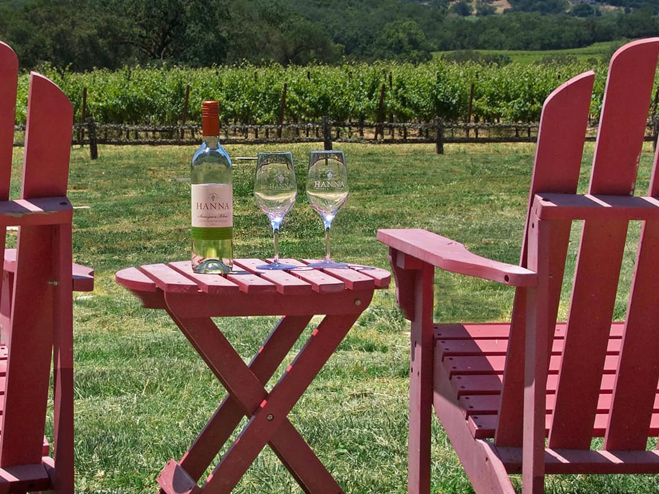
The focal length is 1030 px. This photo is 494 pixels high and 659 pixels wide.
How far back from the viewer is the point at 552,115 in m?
2.42

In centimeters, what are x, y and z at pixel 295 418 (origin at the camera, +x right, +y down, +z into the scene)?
(-13, 66, 398)

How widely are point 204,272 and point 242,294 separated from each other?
16 cm

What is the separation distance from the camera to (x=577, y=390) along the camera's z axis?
2681 millimetres

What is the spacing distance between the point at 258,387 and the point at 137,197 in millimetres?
12130

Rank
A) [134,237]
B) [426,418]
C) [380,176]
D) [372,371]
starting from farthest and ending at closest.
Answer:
[380,176], [134,237], [372,371], [426,418]

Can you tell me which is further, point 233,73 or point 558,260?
point 233,73

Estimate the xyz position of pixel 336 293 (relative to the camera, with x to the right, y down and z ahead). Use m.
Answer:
(0.02, 0.11, 2.50)

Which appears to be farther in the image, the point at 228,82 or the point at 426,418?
the point at 228,82

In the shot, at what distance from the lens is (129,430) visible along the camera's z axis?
150 inches

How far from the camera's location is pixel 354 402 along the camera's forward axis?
4.32 meters

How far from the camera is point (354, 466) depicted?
3414 mm

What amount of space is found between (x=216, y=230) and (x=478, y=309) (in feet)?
14.6

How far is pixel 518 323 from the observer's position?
2.56m

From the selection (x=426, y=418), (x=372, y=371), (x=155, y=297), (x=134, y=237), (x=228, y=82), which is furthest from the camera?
(x=228, y=82)

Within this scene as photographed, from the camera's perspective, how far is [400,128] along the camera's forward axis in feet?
82.1

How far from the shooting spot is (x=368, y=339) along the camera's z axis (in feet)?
18.9

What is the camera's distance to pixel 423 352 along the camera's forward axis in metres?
2.96

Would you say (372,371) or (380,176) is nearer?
(372,371)

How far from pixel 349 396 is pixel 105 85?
23.2 m

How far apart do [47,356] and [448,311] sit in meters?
4.42

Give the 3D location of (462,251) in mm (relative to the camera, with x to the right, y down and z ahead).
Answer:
(348, 11, 2724)

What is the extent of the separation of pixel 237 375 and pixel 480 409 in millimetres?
651
